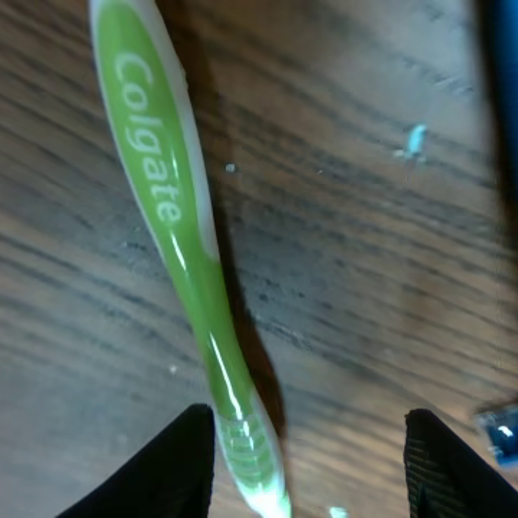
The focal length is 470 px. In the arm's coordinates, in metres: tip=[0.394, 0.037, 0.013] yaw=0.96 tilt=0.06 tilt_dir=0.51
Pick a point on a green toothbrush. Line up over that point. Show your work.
Green toothbrush: pixel (143, 84)
Where the gripper would land: (305, 358)
Gap right in the image ≈ -0.026 m
Gap up in the image ≈ 0.065 m
Image right, in the arm's axes = (cos(yaw), sin(yaw)) = (cos(0.96), sin(0.96)) = (0.574, 0.819)
Image up, in the arm's axes = (-sin(yaw), cos(yaw)) = (-0.819, 0.574)
Move = gap right * image right + gap up * image up = -0.026 * (0.574, 0.819) + 0.065 * (-0.819, 0.574) = (-0.068, 0.016) m
New position = tip + move = (0.394, 0.037) + (-0.068, 0.016) = (0.326, 0.053) m
Distance to move = sqrt((-0.068)^2 + 0.016^2) = 0.070 m
Lined up to begin with (within 0.02 m)? 0.070 >= 0.02, so no
